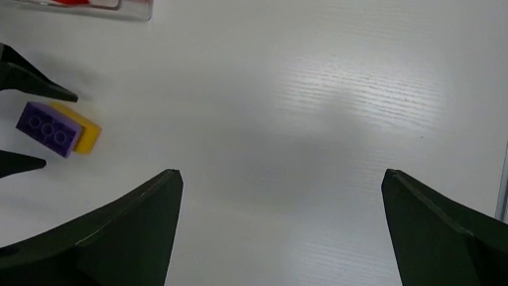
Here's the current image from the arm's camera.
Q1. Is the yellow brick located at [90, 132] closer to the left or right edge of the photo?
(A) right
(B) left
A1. (B)

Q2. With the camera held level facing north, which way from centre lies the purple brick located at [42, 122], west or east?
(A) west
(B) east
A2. (A)

